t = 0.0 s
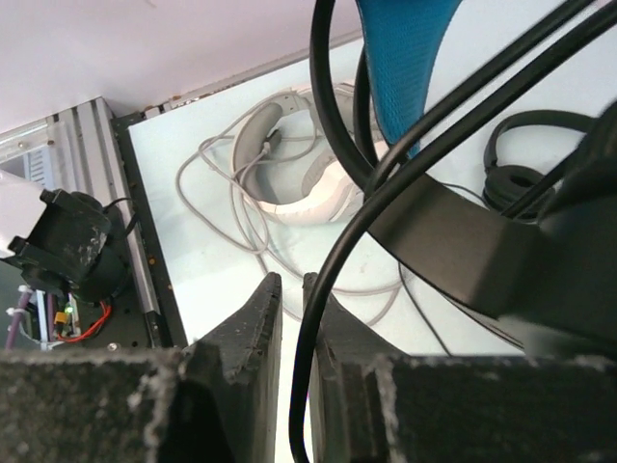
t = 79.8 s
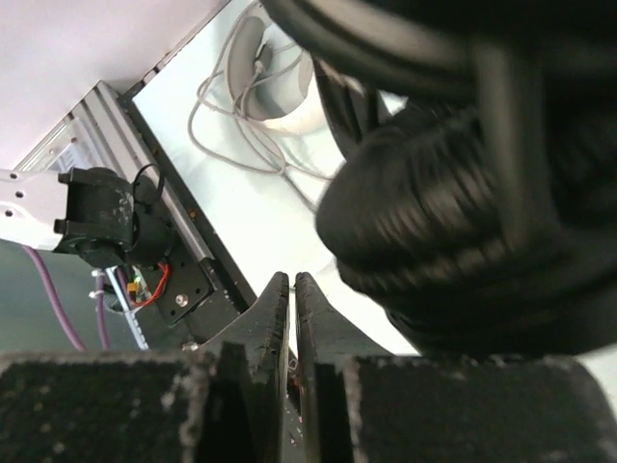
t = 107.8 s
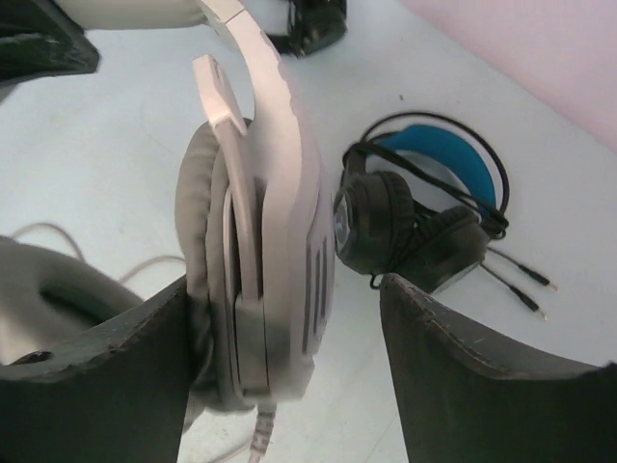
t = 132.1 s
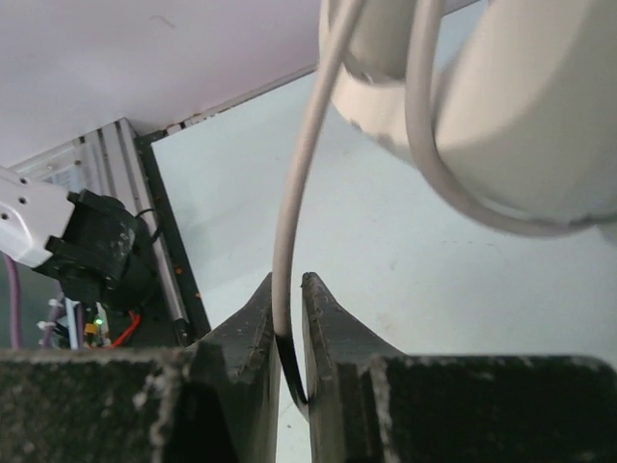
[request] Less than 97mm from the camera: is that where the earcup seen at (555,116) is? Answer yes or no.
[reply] Yes.
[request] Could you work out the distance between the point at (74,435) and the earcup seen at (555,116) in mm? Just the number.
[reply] 64
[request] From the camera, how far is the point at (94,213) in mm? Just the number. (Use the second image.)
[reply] 379
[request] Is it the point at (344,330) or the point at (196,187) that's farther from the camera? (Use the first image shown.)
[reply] point at (196,187)
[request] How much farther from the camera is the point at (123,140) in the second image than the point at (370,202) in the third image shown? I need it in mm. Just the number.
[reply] 217
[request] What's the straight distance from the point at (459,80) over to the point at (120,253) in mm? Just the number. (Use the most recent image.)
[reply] 370
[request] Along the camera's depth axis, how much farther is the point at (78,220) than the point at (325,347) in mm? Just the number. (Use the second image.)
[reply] 287
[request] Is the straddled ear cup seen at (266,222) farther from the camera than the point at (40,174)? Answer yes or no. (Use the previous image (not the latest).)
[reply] No.
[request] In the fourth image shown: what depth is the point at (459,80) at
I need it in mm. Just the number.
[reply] 65
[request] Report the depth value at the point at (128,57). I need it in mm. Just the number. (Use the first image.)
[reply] 592
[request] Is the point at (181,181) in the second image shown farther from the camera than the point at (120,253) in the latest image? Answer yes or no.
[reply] Yes.
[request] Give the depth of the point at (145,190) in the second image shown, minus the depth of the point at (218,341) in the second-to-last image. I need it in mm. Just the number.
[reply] 402
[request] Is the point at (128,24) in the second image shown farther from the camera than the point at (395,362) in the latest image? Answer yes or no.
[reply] Yes.
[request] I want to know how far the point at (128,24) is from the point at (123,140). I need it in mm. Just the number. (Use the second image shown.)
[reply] 174
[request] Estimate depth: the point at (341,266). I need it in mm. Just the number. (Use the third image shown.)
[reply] 441
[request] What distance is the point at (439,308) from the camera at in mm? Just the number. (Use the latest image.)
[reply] 419
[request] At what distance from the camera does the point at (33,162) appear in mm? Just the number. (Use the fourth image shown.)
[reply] 625
